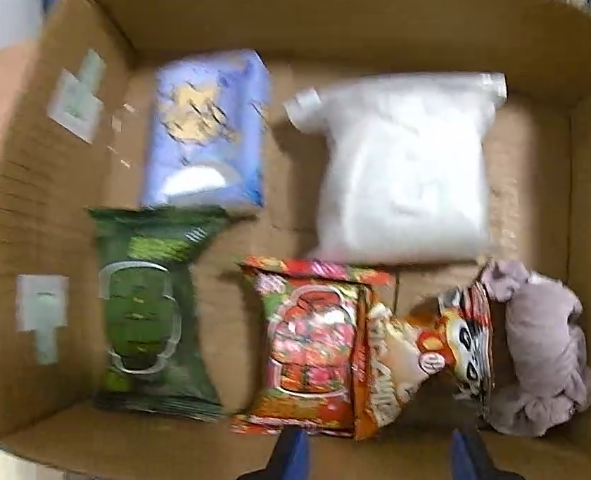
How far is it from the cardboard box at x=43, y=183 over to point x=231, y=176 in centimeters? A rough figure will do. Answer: 11 cm.
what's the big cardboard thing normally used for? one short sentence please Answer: it's used for storing or shipping things.
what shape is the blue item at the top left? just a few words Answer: roughly rectangular
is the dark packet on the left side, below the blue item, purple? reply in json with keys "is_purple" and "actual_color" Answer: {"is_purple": false, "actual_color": "dark green"}
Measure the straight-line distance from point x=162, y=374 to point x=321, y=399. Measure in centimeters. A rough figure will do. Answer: 9 cm.
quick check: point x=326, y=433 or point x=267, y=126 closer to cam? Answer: Point x=326, y=433.
